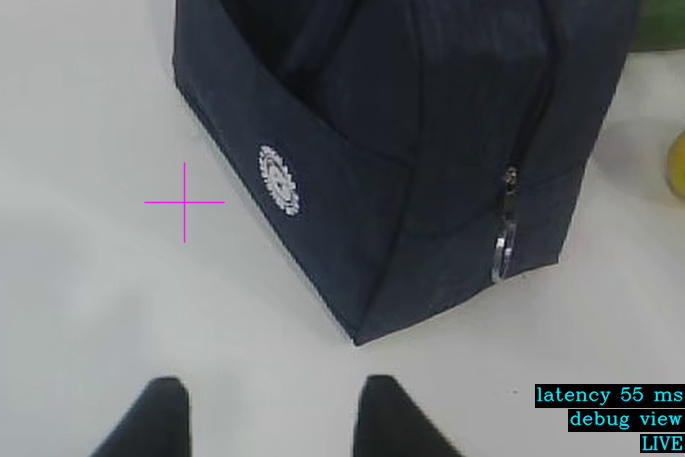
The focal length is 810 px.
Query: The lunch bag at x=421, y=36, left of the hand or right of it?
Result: Right.
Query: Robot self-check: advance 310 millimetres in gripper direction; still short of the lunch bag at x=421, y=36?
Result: No.
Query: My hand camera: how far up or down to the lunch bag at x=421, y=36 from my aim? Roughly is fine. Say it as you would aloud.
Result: Thirty-four millimetres up.
